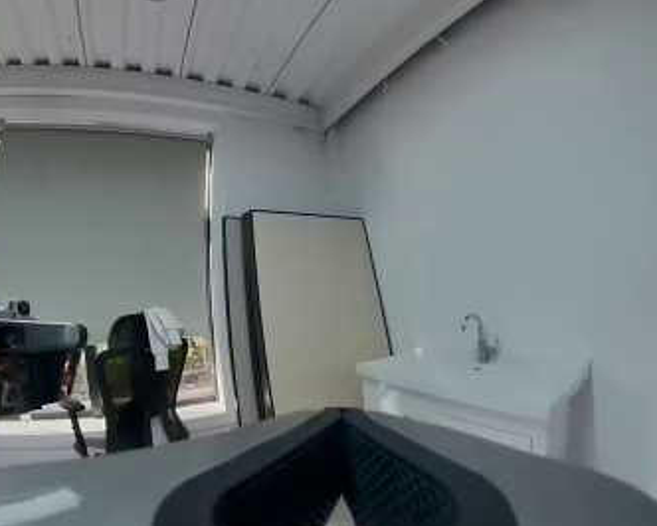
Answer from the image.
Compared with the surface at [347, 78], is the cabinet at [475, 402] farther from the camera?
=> nope
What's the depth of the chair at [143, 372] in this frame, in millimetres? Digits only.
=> 1245
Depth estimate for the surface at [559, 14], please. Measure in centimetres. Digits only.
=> 94.6
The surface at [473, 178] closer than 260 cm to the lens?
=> yep
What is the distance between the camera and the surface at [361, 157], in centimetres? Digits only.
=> 238.2
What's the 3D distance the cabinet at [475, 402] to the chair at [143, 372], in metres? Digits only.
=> 1.427
